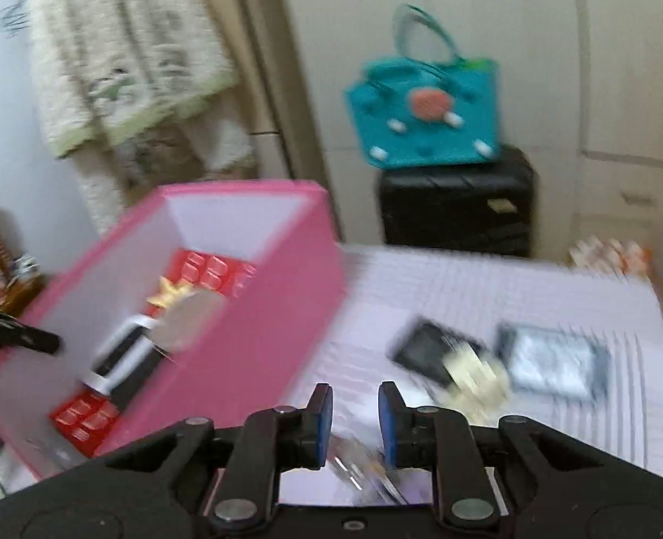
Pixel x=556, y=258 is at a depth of 108 cm.
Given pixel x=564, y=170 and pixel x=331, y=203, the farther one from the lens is pixel x=331, y=203.
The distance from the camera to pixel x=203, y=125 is 123 cm.
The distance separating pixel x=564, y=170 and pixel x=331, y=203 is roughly 72 cm.
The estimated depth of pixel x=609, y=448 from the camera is 21 cm.
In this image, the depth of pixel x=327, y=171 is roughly 119 cm.
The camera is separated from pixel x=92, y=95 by 83 cm.
